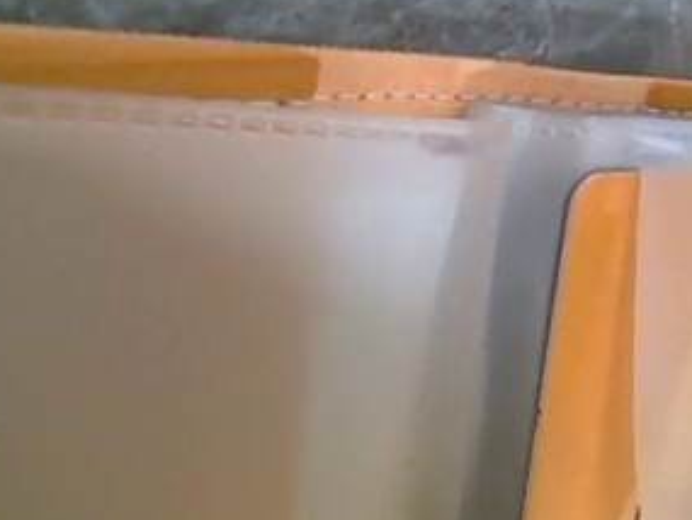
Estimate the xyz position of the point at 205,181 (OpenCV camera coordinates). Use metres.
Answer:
(-0.009, -0.005, 0.066)

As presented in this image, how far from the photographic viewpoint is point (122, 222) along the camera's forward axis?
64 millimetres

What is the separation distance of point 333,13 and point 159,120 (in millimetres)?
19

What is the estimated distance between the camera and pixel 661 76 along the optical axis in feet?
0.320

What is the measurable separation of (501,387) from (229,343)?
26mm

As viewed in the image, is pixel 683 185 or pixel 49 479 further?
pixel 683 185

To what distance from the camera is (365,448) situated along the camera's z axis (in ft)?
0.255

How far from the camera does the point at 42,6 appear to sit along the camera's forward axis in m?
0.065

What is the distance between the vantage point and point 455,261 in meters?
0.078

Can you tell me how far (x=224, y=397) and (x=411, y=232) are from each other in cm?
1.9

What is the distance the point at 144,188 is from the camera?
0.210 ft

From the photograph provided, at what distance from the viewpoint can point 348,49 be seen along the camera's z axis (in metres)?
0.077

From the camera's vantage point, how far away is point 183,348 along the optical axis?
0.067 metres

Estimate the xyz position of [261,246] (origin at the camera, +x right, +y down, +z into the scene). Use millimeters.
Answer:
(-6, -1, 69)

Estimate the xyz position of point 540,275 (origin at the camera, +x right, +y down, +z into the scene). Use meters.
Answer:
(0.017, 0.001, 0.081)

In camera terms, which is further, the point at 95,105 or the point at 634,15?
the point at 634,15

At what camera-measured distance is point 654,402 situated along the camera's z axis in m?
0.090

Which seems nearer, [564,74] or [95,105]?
[95,105]
